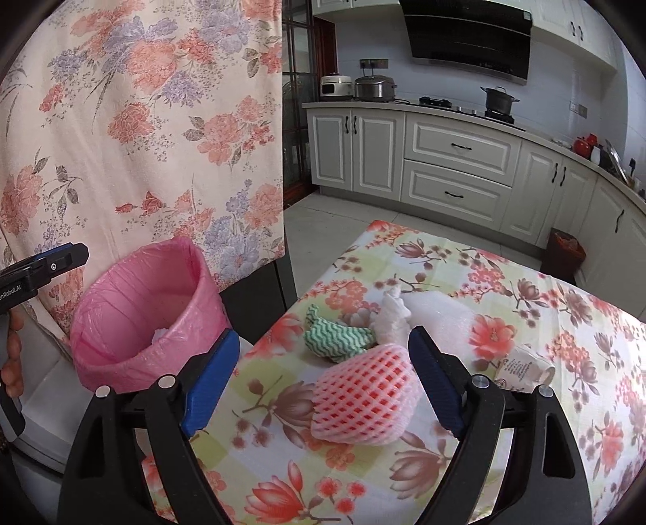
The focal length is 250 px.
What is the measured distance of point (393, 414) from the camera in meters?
0.157

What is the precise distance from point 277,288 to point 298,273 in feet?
1.637

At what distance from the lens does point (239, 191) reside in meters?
0.534

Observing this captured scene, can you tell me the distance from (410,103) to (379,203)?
77.4 centimetres

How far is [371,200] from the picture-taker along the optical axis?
1803 mm

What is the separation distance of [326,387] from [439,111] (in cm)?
153.0

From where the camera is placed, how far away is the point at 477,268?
0.352 m

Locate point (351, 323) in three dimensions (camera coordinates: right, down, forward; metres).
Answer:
(0.032, 0.068, 0.296)

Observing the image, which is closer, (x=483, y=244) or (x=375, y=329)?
(x=375, y=329)

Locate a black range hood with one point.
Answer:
(470,38)

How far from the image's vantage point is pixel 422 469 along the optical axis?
6.12 inches

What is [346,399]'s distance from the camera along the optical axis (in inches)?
6.79

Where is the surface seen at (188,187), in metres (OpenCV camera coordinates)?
(-0.264, -0.154, 0.416)

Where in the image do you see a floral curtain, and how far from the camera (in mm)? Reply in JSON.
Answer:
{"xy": [141, 120], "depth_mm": 270}

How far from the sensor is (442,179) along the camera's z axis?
1.387 meters

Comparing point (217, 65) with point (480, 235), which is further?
point (480, 235)

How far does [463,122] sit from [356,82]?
2.638 feet

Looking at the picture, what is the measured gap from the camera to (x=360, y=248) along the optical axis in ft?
1.343

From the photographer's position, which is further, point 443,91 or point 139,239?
point 443,91
